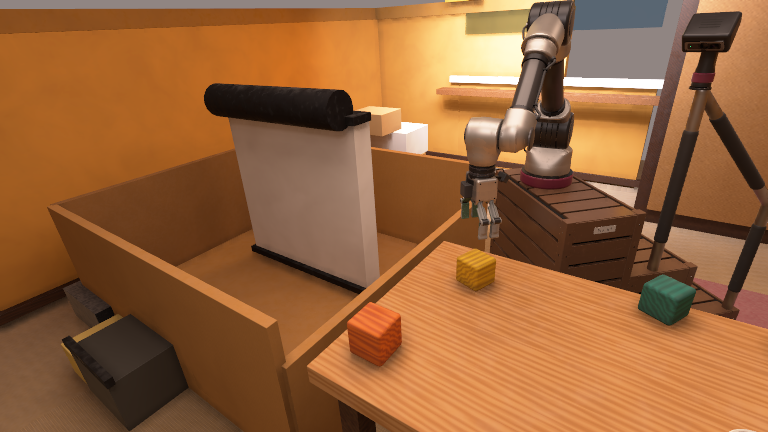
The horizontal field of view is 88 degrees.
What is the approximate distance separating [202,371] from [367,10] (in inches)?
150.27

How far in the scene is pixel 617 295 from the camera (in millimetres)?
1037

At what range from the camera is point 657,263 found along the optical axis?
130.0 cm

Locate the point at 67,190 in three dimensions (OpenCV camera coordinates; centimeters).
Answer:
(-187.7, -15.1, 235.6)

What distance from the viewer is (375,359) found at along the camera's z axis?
0.853 m

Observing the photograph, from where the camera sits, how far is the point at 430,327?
0.966 m

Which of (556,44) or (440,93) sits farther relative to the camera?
(440,93)

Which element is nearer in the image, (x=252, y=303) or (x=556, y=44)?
(x=556, y=44)

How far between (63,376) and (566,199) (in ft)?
7.634

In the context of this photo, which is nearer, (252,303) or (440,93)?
(252,303)

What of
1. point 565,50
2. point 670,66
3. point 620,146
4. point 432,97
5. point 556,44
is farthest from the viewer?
point 432,97

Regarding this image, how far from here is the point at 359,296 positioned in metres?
1.468

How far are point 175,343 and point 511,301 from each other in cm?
136.7

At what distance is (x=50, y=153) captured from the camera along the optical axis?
225.4 centimetres

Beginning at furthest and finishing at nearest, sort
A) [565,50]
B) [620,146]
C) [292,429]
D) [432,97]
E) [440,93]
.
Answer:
[432,97] > [440,93] > [620,146] > [292,429] > [565,50]

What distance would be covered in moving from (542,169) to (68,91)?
8.414ft

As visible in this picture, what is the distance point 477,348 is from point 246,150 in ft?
6.230

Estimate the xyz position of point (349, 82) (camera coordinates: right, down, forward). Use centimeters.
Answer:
(-36.1, -139.8, 416.1)

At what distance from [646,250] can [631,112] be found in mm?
2376

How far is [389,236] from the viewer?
112.39 inches

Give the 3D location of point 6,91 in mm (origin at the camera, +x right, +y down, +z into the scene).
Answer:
(-1950, -643, 2053)

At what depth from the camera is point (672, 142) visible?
2635 mm

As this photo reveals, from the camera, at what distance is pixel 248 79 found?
3.184 meters
